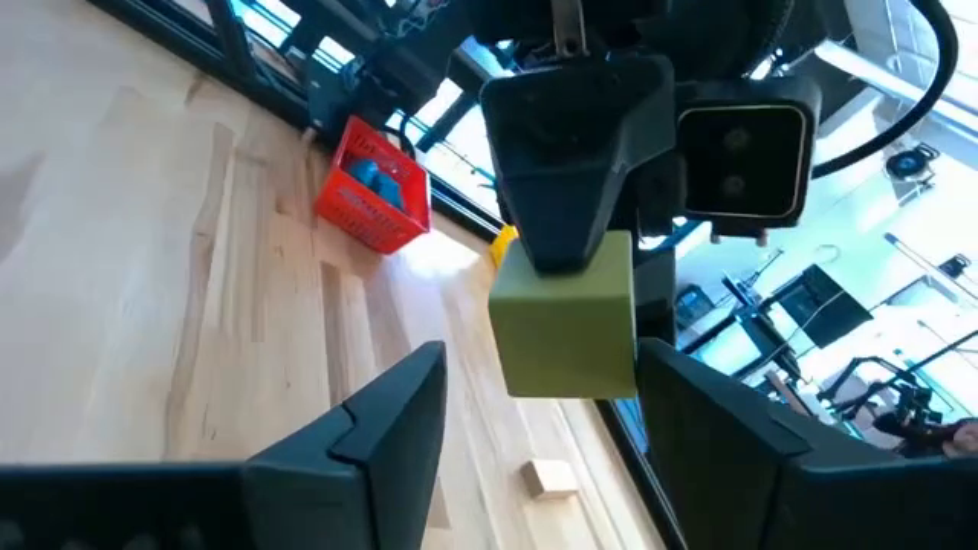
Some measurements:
Seen from the camera, does the plain tan wooden block located at (547, 478) appear closer or farther than the light green cube located at (561, 315)?
Farther
If the red bin located at (385, 228) were pushed to the light green cube located at (561, 315), would it move closer to the viewer or farther from the viewer?
Closer
Is the measured width of the plain tan wooden block located at (547, 478) above 16 millimetres?
Yes
